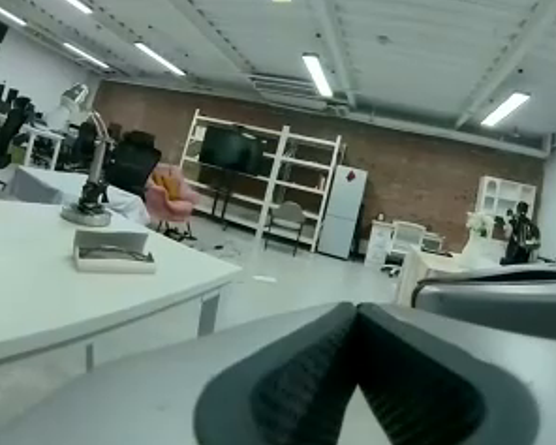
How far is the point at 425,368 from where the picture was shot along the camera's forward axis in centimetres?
6.8

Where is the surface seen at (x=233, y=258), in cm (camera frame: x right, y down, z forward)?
(-51.9, 42.1, 347.6)

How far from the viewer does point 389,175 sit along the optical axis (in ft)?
14.556

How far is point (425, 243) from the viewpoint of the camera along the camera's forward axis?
4.006m

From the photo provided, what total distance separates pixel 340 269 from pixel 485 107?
3287mm

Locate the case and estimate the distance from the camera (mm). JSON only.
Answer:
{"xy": [113, 252], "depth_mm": 627}

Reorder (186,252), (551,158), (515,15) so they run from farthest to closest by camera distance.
(551,158) > (515,15) > (186,252)

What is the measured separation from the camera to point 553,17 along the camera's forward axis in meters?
1.087

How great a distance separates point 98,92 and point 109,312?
24.686ft

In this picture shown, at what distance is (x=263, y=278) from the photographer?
3.045 meters

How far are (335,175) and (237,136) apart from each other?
6.126 ft

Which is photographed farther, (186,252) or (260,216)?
(260,216)

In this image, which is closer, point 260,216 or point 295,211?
point 295,211

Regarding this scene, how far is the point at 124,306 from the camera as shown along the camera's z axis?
462mm

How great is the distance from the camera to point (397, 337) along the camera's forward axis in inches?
3.18

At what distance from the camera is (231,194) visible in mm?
5087

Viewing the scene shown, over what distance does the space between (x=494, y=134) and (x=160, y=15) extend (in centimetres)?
570.6

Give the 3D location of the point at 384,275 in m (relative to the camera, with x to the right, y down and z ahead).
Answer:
(1.511, 0.818, 4.005)
